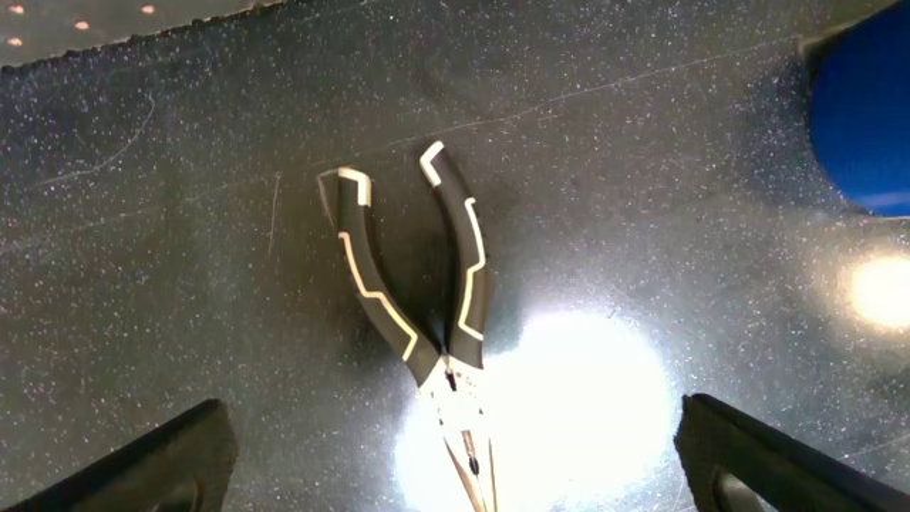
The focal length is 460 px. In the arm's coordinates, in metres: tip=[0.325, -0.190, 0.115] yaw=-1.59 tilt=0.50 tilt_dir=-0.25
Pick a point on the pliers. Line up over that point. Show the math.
Pliers: at (468, 302)
Where the gripper would land: (432, 350)
Error right in the image ≈ 0.014 m
Error up in the image ≈ 0.019 m
Image right, in the arm's axes = (cos(yaw), sin(yaw)) = (cos(-1.59), sin(-1.59)) = (-0.019, -1.000)
Image up, in the arm's axes = (-sin(yaw), cos(yaw)) = (1.000, -0.019)
Move = error right × image right + error up × image up = 0.014 × (-0.019, -1.000) + 0.019 × (1.000, -0.019) = (0.019, -0.014) m
Goal = tip + move = (0.325, -0.190) + (0.019, -0.014) = (0.344, -0.204) m
Distance to move = √(0.019² + (-0.014)²) = 0.024 m
Lined up to begin with (within 0.02 m)? 0.024 ≥ 0.02, so no
